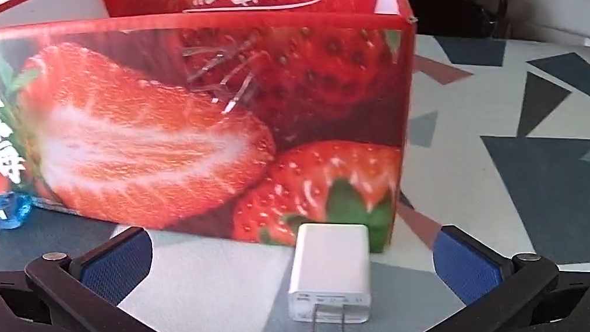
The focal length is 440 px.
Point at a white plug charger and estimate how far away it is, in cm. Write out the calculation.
Location: (330, 274)
Edges: (291, 273), (370, 273)
Apparent size = 370 - 291 = 79 px
Real size: about 3.5 cm
Distance = focal length * real size / apparent size = 440 * 3.5 / 79 = 19.5 cm
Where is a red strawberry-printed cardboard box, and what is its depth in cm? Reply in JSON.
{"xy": [173, 122], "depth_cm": 20.2}
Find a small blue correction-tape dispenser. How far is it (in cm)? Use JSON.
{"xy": [5, 210], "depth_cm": 23.6}
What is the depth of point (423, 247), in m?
0.224
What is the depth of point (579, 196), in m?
0.247
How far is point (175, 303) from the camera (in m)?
0.198
